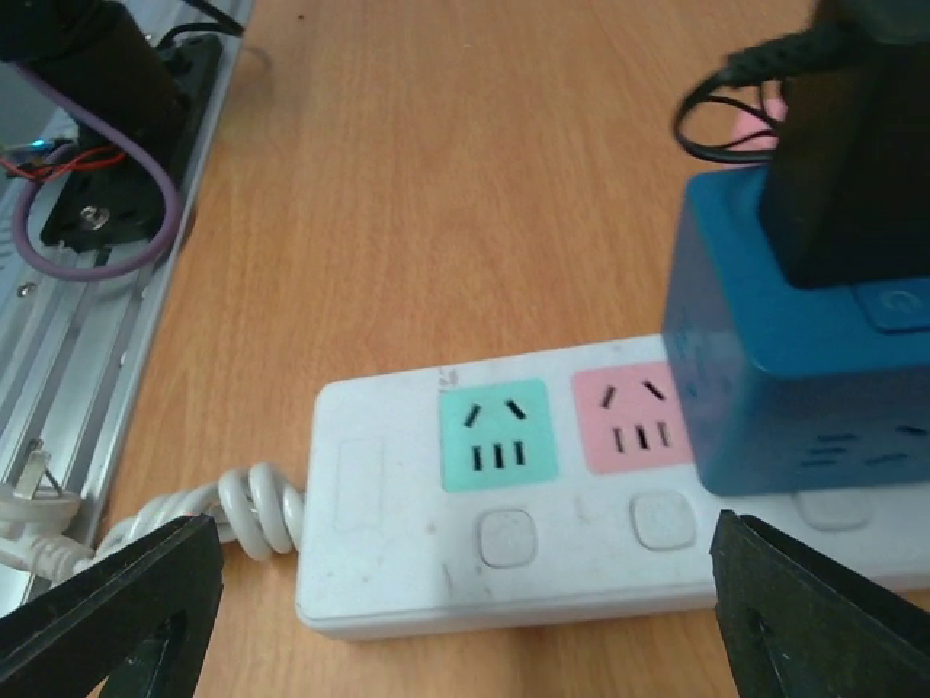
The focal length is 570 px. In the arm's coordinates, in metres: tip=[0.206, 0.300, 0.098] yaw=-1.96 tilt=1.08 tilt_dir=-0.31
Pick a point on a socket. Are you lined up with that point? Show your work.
Socket: at (499, 444)
Where the gripper would land if lowered straight down: (502, 622)
Offset right in the image ≈ 0.002 m
Offset up in the image ≈ 0.048 m
Image right, in the arm's axes = (cos(yaw), sin(yaw)) = (cos(-1.96), sin(-1.96)) = (-0.379, -0.925)
Image up, in the arm's axes = (-sin(yaw), cos(yaw)) = (0.925, -0.379)
Move = offset right · image right + offset up · image up = 0.002 · (-0.379, -0.925) + 0.048 · (0.925, -0.379) = (0.044, -0.020) m
Target = tip + move = (0.206, 0.300) + (0.044, -0.020) = (0.250, 0.280) m
Length of the move = √(0.044² + (-0.020)²) = 0.048 m
Lined up (within 0.02 m)? 0.048 ≥ 0.02, so no
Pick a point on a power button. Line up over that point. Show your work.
Power button: at (895, 306)
Where the gripper would land if lowered straight down: (502, 622)
Offset right in the image ≈ 0.082 m
Offset up in the image ≈ 0.040 m
Image right, in the arm's axes = (cos(yaw), sin(yaw)) = (cos(-1.96), sin(-1.96)) = (-0.379, -0.925)
Image up, in the arm's axes = (-sin(yaw), cos(yaw)) = (0.925, -0.379)
Move = offset right · image right + offset up · image up = 0.082 · (-0.379, -0.925) + 0.040 · (0.925, -0.379) = (0.006, -0.091) m
Target = tip + move = (0.206, 0.300) + (0.006, -0.091) = (0.212, 0.209) m
Length of the move = √(0.006² + (-0.091)²) = 0.091 m
Already lined up (within 0.02 m)? 0.091 ≥ 0.02, so no
